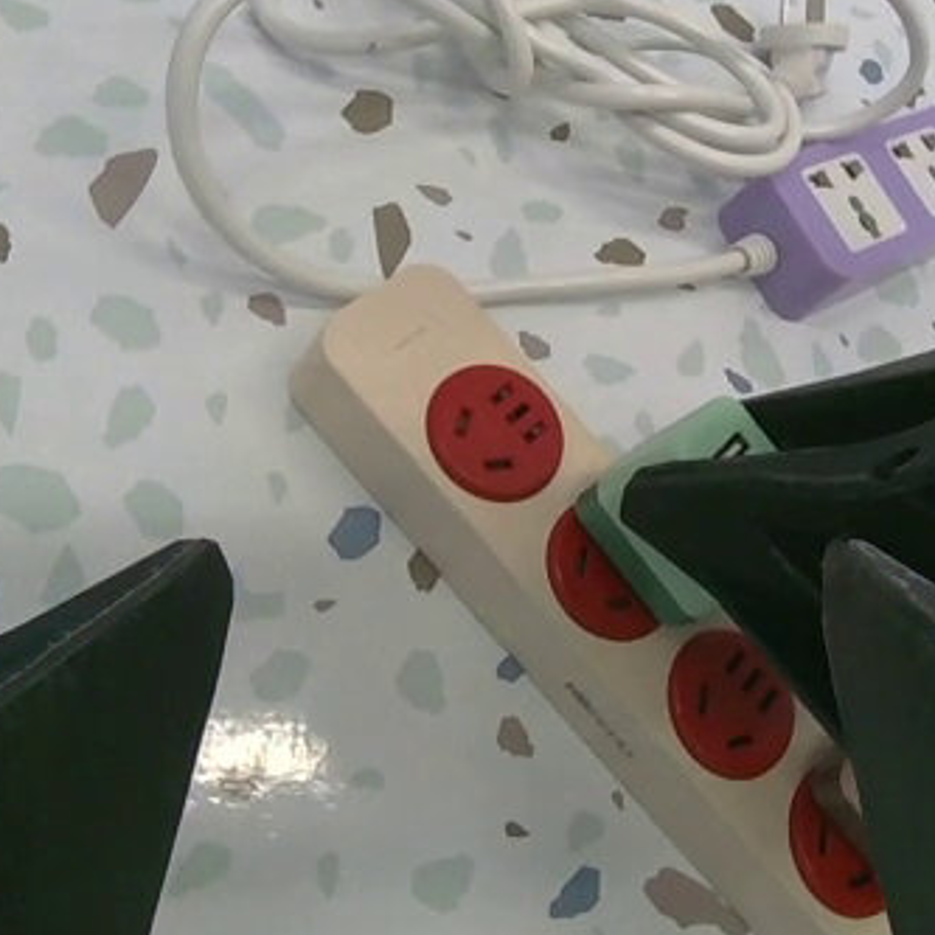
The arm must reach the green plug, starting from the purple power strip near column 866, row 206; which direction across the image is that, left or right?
Left.
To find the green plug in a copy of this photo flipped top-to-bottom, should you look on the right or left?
Right.
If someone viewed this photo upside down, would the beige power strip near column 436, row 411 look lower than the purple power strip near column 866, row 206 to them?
No.
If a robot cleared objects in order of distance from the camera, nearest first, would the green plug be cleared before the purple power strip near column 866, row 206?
Yes.
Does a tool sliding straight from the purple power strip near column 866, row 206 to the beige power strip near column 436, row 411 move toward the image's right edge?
No.
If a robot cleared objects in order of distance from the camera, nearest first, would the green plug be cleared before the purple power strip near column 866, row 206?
Yes.
